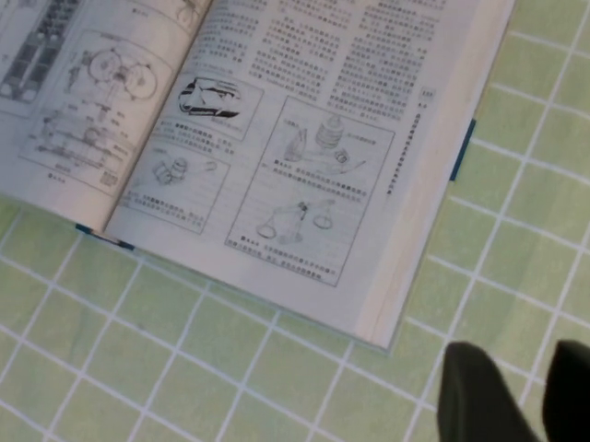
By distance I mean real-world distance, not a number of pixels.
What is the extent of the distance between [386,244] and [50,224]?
0.772 feet

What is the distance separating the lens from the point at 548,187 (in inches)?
13.73

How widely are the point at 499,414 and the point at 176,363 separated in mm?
298

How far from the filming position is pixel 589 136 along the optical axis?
0.352 meters

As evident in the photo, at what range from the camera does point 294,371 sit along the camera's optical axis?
34.8cm

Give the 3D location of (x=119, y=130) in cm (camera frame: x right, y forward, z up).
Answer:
(-11.5, 37.0, 6.8)

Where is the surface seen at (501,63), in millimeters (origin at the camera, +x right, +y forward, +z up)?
(138, 373, 112)

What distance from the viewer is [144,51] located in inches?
14.64

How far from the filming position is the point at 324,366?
1.137ft

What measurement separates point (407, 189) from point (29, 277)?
0.264m

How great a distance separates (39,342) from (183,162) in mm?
157

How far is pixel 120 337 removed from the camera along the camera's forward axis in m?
0.371

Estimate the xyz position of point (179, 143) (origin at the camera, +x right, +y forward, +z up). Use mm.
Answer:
(-74, 365, 58)

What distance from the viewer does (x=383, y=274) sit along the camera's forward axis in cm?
34.0

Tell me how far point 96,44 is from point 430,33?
226 mm

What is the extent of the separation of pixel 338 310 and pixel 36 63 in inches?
10.97

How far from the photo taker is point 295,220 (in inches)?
13.80

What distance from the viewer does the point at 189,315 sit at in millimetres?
366
